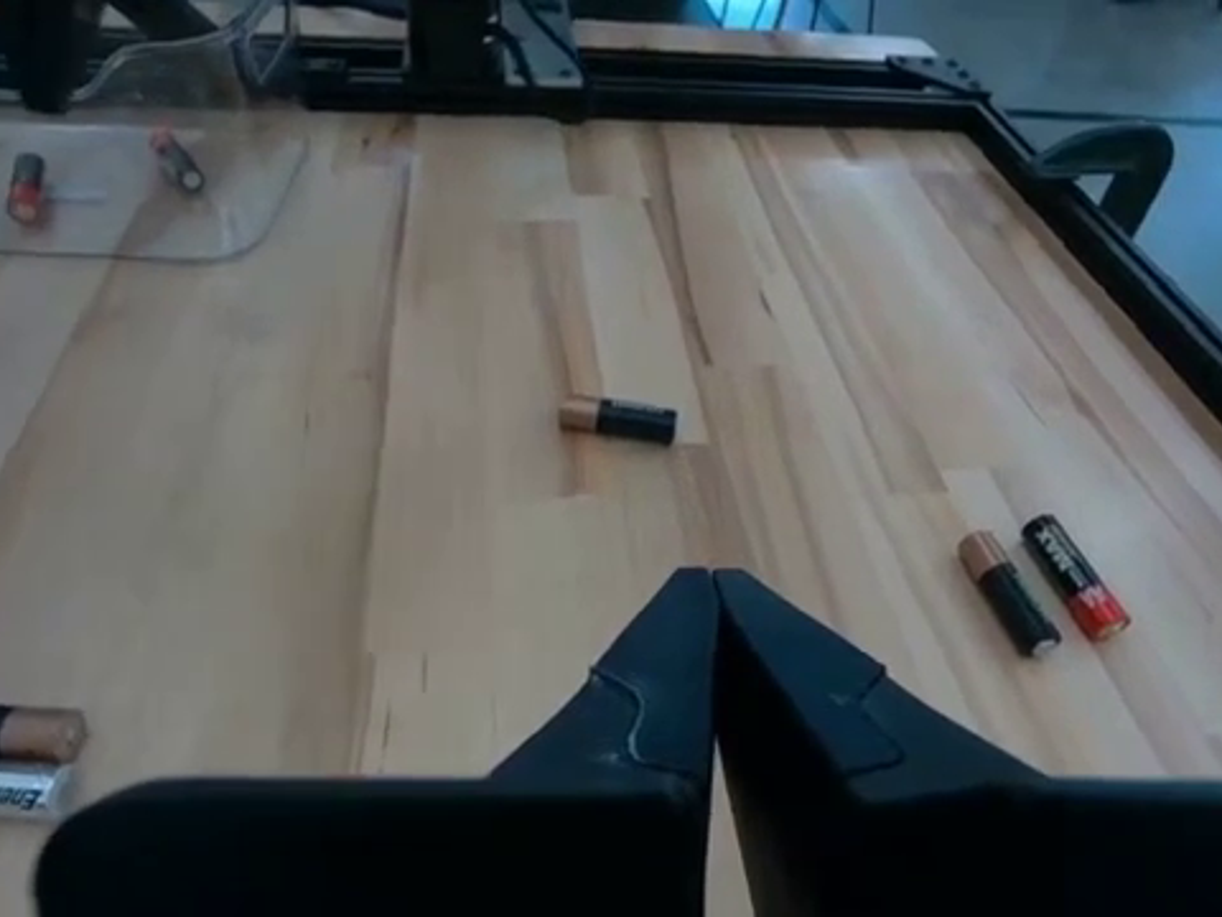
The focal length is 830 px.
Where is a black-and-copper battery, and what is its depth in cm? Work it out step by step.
Location: (981, 551)
Opposite edges: (967, 535), (1044, 651)
Span in the image = sqrt((1044 - 967)^2 + (651 - 535)^2) = 139 px
Physical span: about 4.9 cm
Depth = focal length * physical span / span in the image = 830 * 4.9 / 139 = 29.3 cm
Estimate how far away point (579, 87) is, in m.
0.535
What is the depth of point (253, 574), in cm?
28.5
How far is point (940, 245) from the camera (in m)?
0.480
